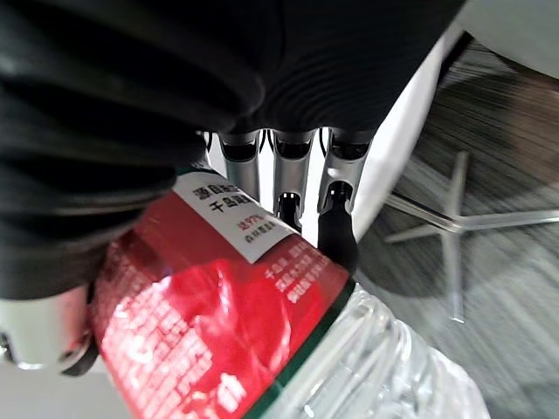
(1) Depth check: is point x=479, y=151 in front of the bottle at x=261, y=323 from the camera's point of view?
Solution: No.
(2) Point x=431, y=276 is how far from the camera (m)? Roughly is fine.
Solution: Roughly 0.73 m.
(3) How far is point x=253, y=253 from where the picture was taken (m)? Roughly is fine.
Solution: Roughly 0.07 m.
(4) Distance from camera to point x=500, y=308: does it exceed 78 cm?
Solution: No.
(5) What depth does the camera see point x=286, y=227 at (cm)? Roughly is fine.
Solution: Roughly 8 cm.
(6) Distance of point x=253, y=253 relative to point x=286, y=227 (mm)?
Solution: Roughly 15 mm.
